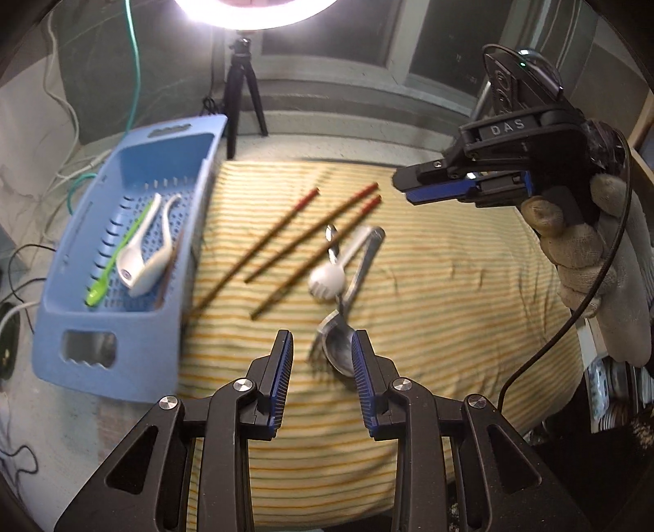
<question>How far does the spot at pixel [230, 115] lie from the point of view of this shot? A rough figure will do.</question>
<answer>~33 cm</answer>
<question>For the striped cloth @ [449, 307] and the blue basket @ [135, 327], whose distance to the camera is larger?</question>
<answer>The striped cloth</answer>
<question>Find the distance between the striped cloth @ [449, 307] and the blue basket @ [135, 327]. A rough figure will do.</question>
<answer>~29 cm</answer>
<question>Give me the range from the camera to the tangled spoons @ [339, 352]. A rough figure will do.</question>
<answer>~20 cm</answer>
<question>How much distance lies between the spot at pixel [230, 115] and the tangled spoons @ [339, 352], point to point? A rough figure will do.</question>
<answer>~38 cm</answer>
<question>Compute the depth of the spot at pixel [322, 259] in camera coordinates. A rough figure will do.</question>
<answer>~25 cm</answer>
<question>Depth estimate for the spot at pixel [259, 152], please. A rough figure will do.</question>
<answer>~40 cm</answer>
